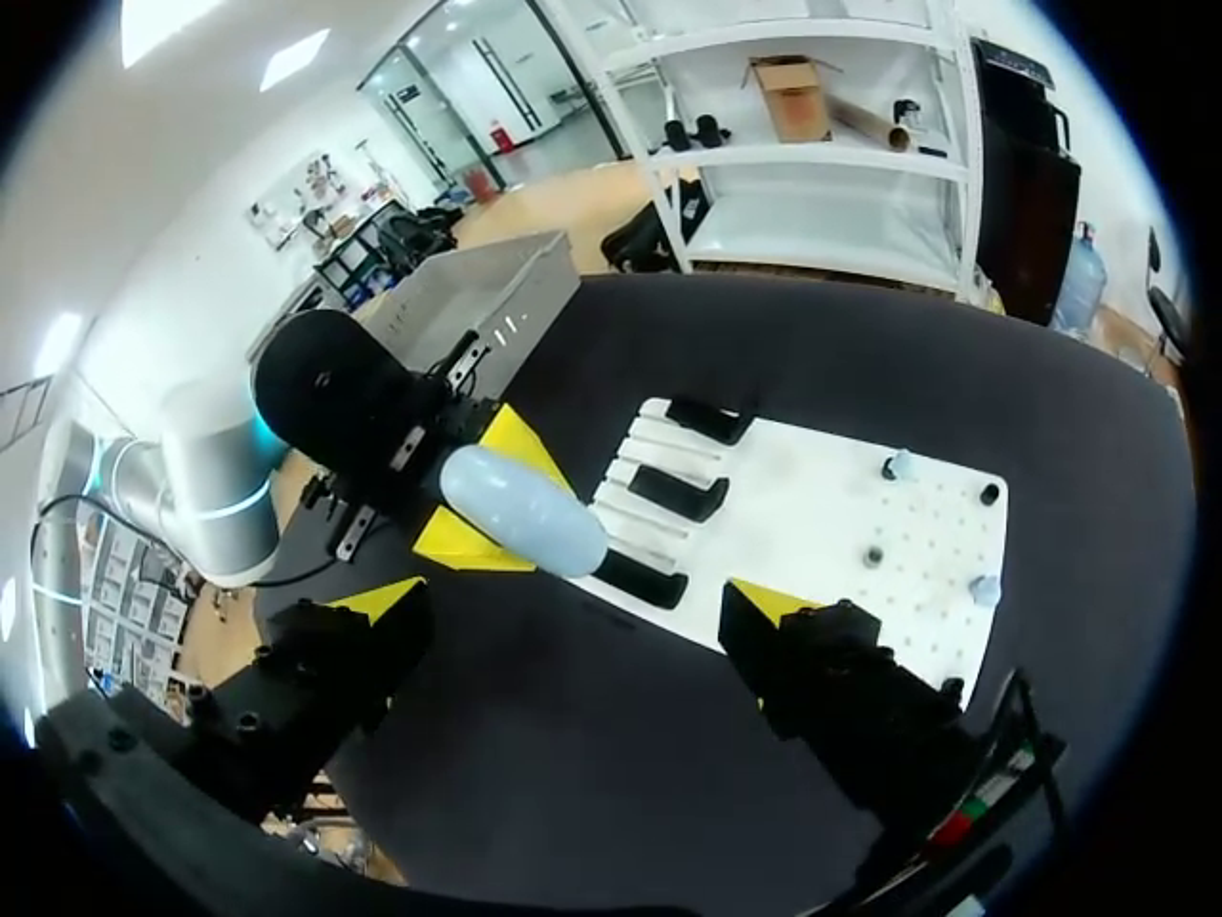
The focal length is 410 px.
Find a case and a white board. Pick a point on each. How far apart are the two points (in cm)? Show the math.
Case: pixel (520, 512), depth ~ 10.8 cm
White board: pixel (821, 505), depth ~ 22.2 cm
Difference in the image plane ~ 16.7 cm
Depth difference = 22.2 - 10.8 = 11.4 cm
Straight-line distance = sqrt(difference in the image plane**2 + depth difference**2) = sqrt(16.7**2 + 11.4**2) = 20.2 cm
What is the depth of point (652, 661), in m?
0.22
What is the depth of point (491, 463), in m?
0.11
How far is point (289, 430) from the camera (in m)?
0.15
